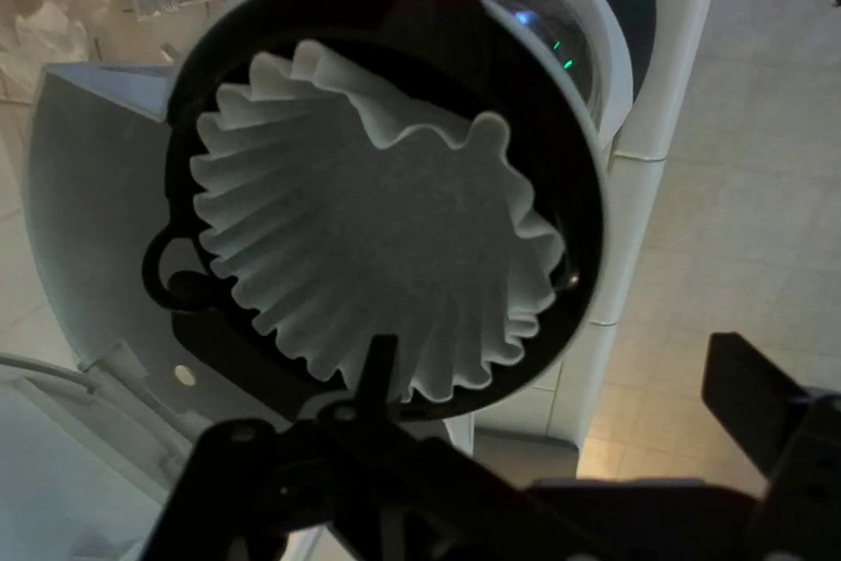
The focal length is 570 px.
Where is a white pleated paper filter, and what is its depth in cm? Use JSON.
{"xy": [378, 234], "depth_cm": 24.2}
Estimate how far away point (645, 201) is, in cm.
46.8
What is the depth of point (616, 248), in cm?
49.2
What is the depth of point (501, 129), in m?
0.148
